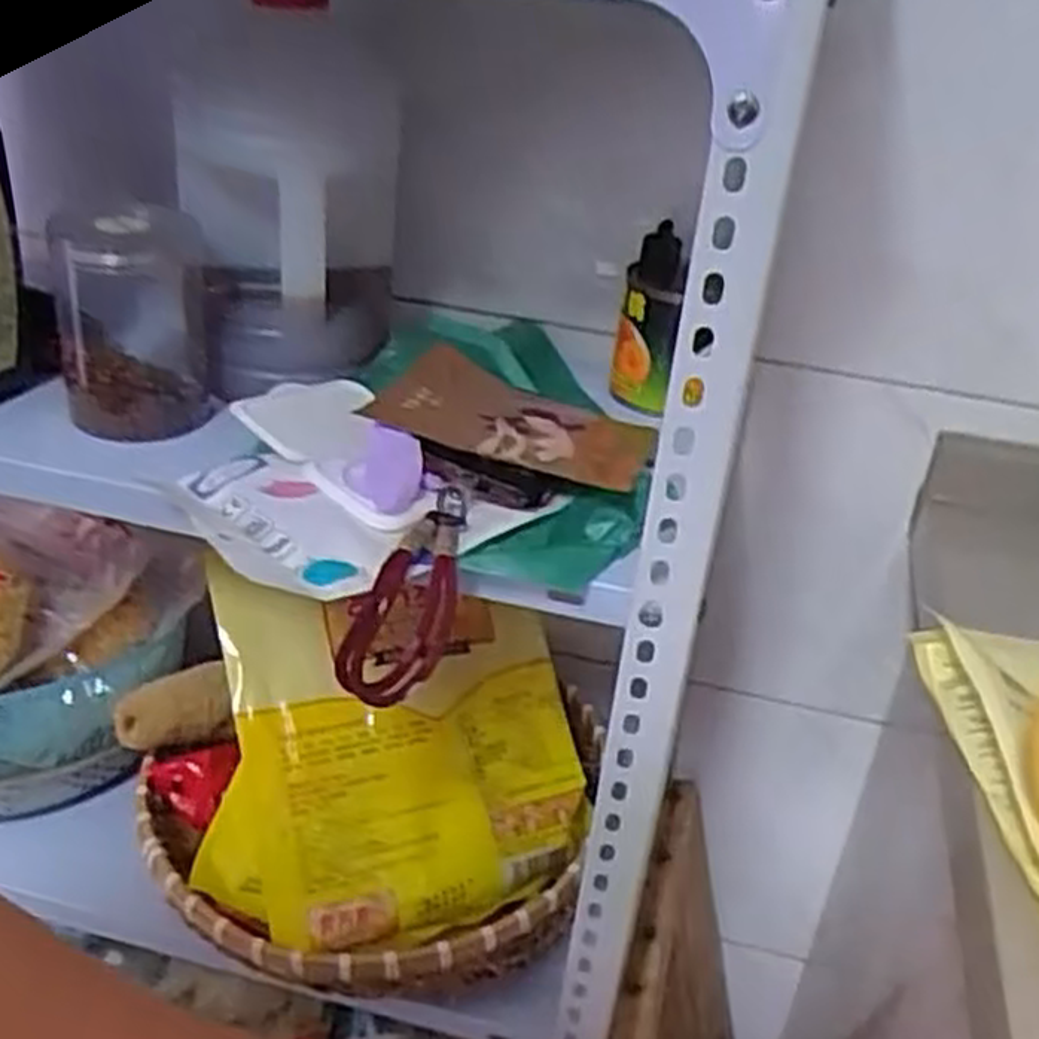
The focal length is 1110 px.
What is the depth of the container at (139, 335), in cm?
67.9
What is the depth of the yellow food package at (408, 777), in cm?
78.5
